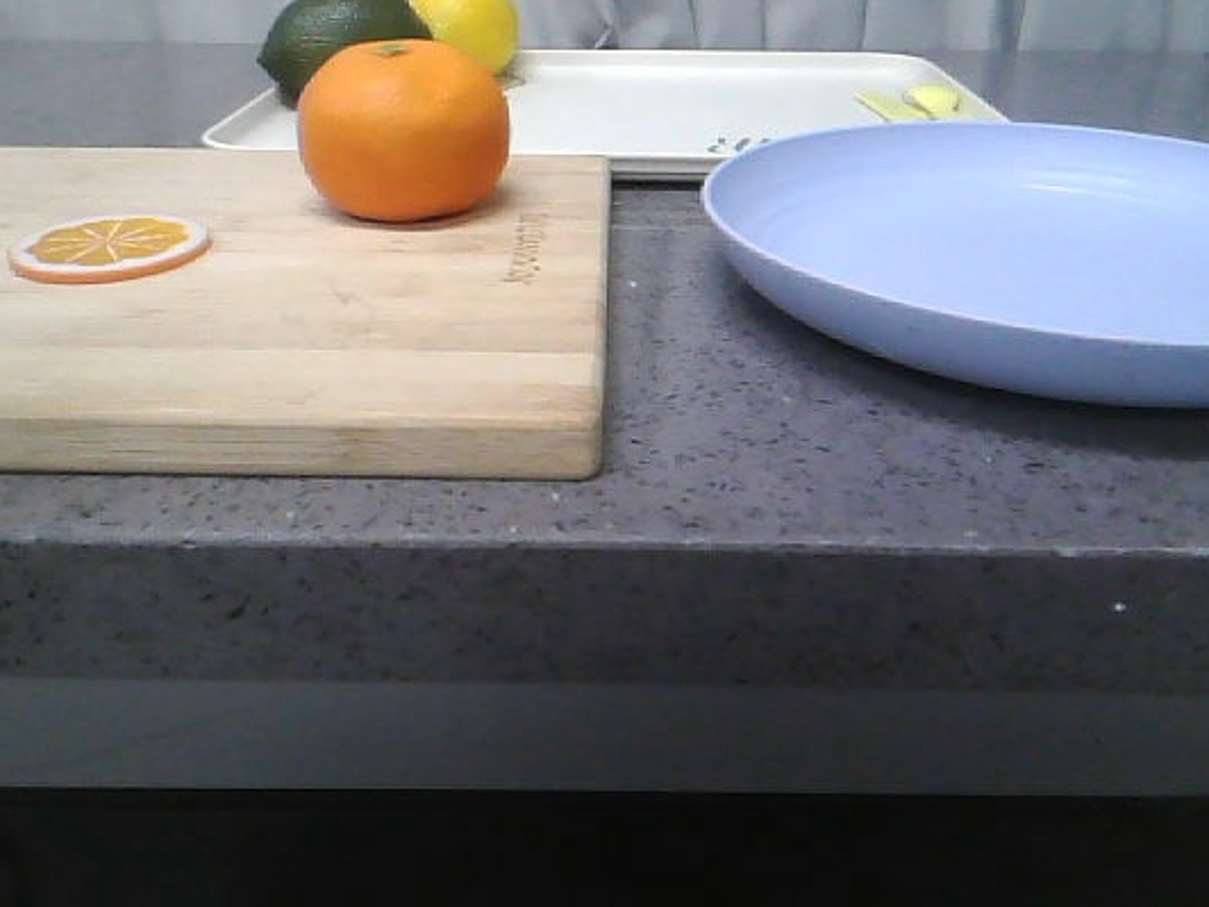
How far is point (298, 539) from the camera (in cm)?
24.4
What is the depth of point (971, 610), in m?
0.248
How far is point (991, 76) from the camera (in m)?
0.850
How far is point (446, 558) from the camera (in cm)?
24.5
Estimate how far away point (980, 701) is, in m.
0.284
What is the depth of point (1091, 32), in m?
0.821
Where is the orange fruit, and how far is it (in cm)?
(392, 130), 36.2 cm
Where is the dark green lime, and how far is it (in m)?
(319, 23), 0.584 m
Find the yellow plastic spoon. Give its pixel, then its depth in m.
(935, 101), 0.601 m
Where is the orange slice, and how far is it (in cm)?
(55, 262), 33.4 cm
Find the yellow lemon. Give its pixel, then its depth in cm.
(462, 10), 63.8 cm
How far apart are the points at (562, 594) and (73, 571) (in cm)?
10.8
